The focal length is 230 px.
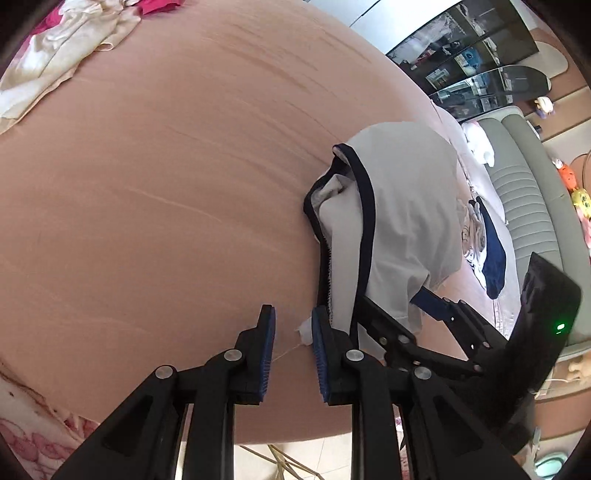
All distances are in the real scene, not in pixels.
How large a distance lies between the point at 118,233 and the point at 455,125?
4.645ft

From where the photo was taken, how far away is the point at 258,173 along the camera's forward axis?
0.566 ft

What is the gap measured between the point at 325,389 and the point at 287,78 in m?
0.317

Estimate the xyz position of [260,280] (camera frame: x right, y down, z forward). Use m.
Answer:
(-0.021, 0.019, 0.152)

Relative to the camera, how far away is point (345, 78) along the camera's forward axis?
32.9 centimetres

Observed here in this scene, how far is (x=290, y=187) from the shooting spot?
0.186m

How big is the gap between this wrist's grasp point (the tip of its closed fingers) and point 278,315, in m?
0.025

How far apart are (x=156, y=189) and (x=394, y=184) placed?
17.2cm

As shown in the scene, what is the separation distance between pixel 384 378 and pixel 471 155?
4.074 ft

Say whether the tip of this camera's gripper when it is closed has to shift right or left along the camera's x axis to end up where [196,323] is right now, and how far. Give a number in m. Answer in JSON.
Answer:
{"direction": "left", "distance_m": 0.056}

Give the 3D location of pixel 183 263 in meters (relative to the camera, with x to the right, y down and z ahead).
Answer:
(-0.066, 0.007, 0.128)

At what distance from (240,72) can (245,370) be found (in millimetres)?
277

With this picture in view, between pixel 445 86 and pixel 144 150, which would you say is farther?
pixel 445 86

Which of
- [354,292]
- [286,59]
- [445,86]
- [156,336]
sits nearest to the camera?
[156,336]

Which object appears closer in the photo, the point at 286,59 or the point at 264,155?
the point at 264,155

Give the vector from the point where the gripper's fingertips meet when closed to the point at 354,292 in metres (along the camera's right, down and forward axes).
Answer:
(0.040, -0.008, 0.010)

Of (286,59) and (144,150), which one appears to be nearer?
(144,150)

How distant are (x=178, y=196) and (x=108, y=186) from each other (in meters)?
0.052

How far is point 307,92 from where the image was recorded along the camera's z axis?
0.798 feet

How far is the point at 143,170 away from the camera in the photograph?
4.89 inches

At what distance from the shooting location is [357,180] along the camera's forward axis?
0.150m

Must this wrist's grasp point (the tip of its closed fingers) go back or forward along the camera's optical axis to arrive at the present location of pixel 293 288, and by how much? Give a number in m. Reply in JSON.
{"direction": "forward", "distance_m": 0.033}

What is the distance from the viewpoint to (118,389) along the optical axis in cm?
8.4

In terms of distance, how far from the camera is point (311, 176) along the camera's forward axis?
0.664 ft

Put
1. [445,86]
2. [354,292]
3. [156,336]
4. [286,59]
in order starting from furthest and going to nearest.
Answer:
[445,86], [286,59], [354,292], [156,336]

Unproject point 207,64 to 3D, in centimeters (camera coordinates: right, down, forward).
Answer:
(-9.2, -20.5, 17.4)

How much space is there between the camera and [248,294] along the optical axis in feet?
0.476
